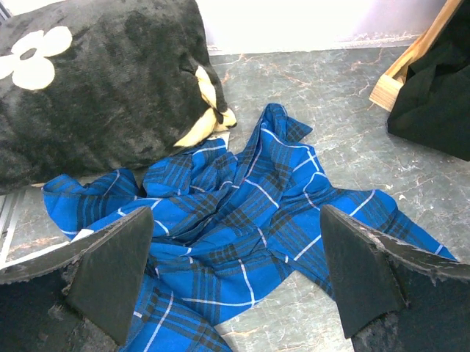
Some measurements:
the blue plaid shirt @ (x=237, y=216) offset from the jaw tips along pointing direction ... 5.1 in
